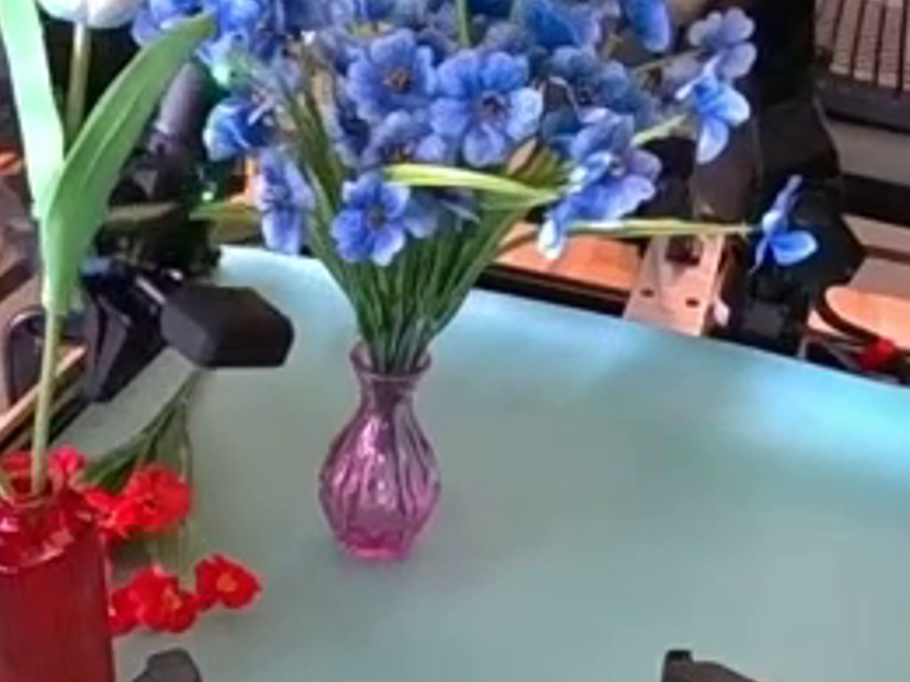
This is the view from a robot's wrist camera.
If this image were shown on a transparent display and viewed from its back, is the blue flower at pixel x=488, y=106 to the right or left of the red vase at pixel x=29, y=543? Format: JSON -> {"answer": "left"}
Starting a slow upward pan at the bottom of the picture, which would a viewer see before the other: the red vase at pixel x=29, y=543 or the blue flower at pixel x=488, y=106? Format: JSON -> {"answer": "the red vase"}
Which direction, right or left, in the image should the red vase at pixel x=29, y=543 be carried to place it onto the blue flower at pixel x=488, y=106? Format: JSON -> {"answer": "right"}
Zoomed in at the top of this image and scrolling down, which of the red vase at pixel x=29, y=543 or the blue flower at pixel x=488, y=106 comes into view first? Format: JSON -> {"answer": "the blue flower"}
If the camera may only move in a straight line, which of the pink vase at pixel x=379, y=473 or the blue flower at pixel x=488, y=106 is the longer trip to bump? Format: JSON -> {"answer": "the pink vase"}
